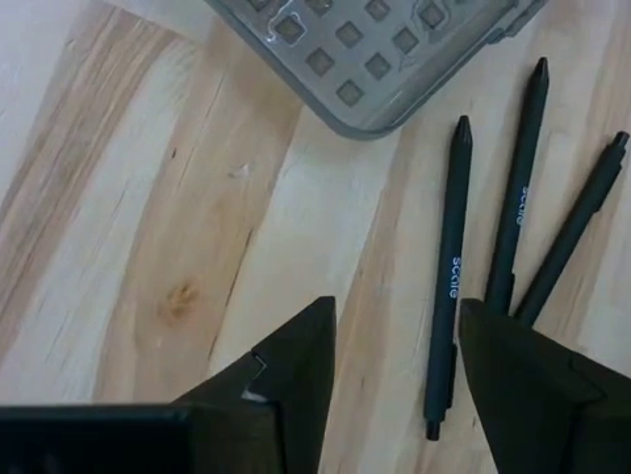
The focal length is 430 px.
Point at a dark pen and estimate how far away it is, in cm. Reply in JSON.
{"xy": [442, 346], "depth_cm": 19.2}
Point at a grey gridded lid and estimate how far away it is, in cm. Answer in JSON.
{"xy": [366, 53], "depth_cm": 17.8}
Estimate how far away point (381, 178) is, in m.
0.19
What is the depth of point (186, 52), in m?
0.17
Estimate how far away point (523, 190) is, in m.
0.20
